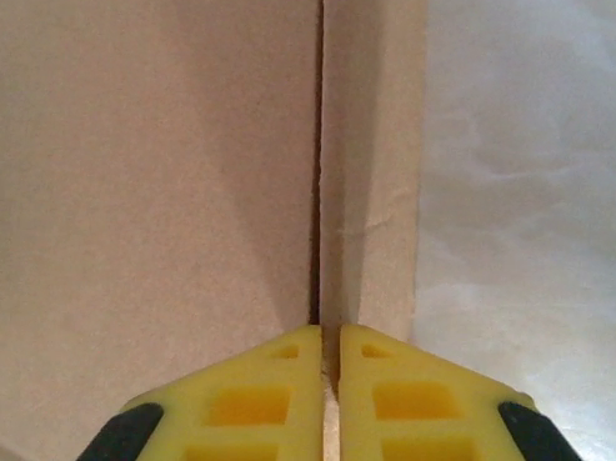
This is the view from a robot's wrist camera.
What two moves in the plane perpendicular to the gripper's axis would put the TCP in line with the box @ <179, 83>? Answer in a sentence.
Lining the jaws up with the box @ <179, 83> requires a translation of 3.3 cm left and 4.2 cm up.

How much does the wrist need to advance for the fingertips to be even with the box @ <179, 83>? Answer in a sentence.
In the gripper's forward direction, the gap from the tips to the box @ <179, 83> measures 3.5 cm.

